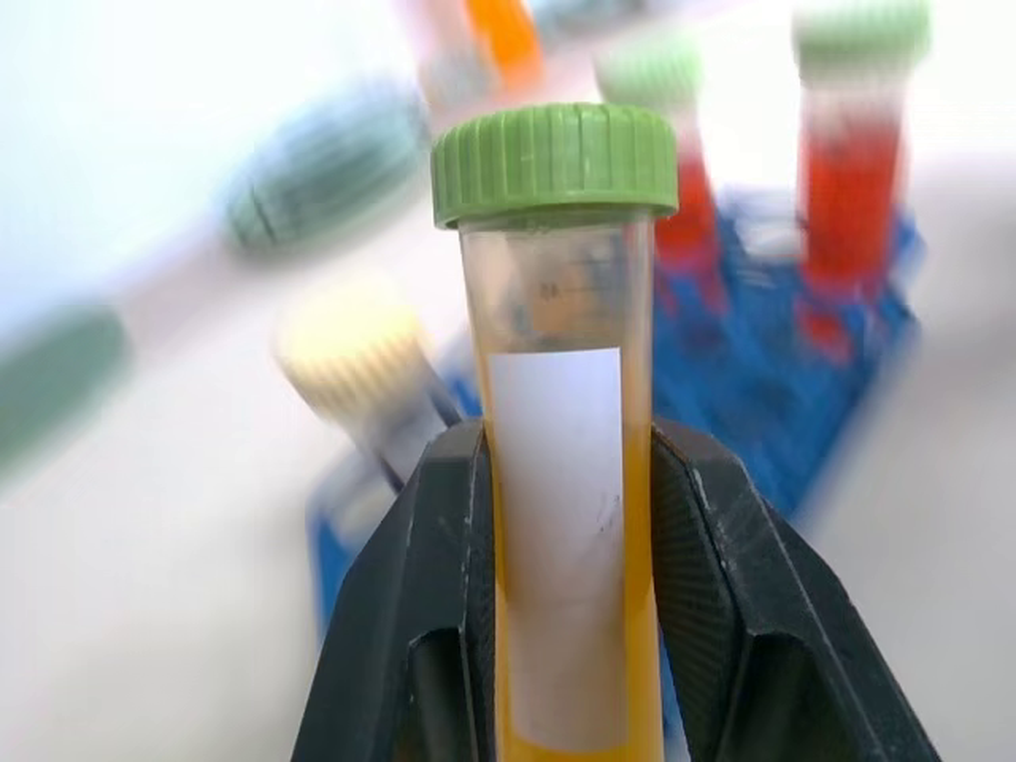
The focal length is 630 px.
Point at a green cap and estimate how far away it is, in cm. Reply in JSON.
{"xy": [562, 154], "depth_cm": 7.2}
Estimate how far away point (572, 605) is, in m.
0.084
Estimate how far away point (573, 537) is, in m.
0.082
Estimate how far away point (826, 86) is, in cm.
16.3
